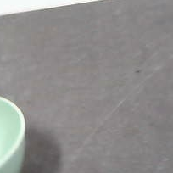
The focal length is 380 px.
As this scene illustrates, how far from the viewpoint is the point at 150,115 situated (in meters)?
0.375

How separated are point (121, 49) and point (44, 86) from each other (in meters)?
0.122

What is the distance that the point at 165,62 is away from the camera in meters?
0.469

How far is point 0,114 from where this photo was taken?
321 millimetres

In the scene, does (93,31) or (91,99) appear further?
(93,31)

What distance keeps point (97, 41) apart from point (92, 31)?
44 millimetres

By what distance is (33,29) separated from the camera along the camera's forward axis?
625 millimetres

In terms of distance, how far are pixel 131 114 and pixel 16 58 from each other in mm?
218

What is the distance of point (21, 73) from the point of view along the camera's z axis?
0.490 m

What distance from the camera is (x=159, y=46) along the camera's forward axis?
509 millimetres

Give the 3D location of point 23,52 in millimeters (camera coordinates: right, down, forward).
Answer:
(-90, -48, 549)

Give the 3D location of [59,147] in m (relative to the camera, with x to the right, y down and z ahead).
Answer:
(-0.024, 0.055, 0.347)

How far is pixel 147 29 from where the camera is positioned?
22.19 inches

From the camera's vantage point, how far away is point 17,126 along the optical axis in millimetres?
293

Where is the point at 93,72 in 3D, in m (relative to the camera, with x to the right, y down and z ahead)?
(0.008, -0.017, 0.468)

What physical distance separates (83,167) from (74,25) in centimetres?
34.4

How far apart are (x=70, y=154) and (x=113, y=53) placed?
20.6 centimetres

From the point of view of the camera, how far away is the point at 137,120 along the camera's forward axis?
0.370 m

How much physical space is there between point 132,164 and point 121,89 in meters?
0.126
